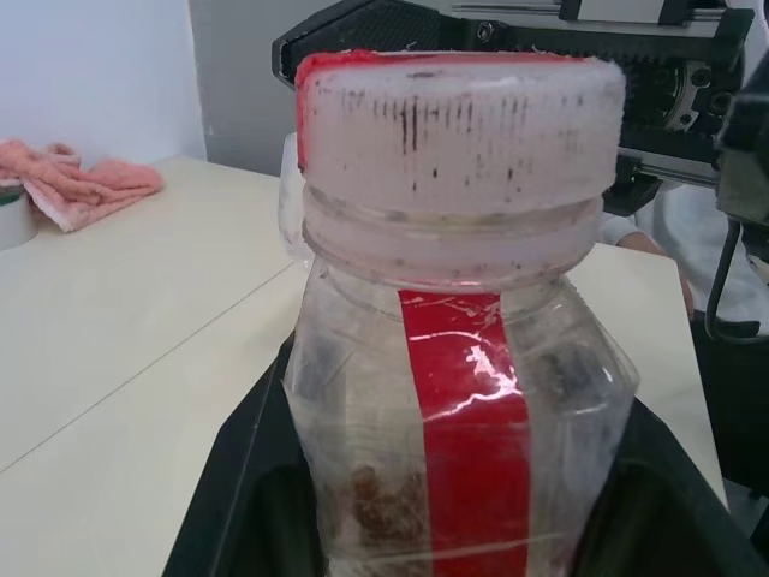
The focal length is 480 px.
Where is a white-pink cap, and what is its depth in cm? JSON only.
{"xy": [458, 168], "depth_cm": 5.4}
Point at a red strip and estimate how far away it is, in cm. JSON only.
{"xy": [469, 391], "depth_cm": 5.6}
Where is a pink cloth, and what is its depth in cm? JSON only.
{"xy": [76, 197], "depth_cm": 52.6}
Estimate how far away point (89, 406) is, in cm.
29.9
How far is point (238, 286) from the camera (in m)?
0.43
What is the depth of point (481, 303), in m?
0.06
